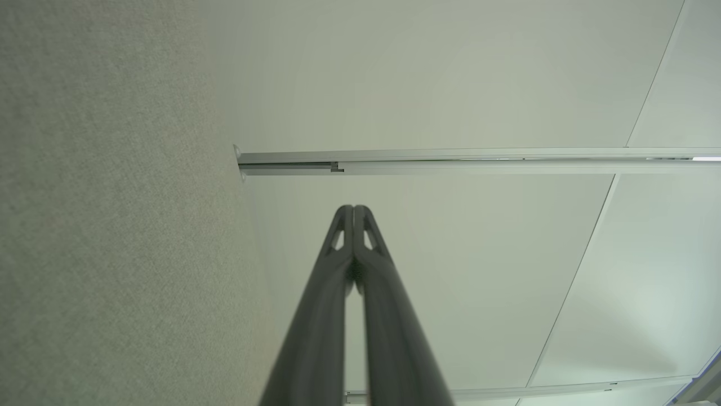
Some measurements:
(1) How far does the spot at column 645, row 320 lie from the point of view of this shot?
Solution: 0.929 meters from the camera.
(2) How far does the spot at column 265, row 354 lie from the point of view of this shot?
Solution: 0.457 meters from the camera.
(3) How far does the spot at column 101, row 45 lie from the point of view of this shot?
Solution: 0.169 meters from the camera.
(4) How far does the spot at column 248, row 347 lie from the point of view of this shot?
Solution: 0.383 meters from the camera.
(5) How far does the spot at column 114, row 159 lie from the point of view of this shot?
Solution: 0.178 meters from the camera.
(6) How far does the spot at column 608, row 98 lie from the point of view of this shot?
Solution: 0.638 meters from the camera.
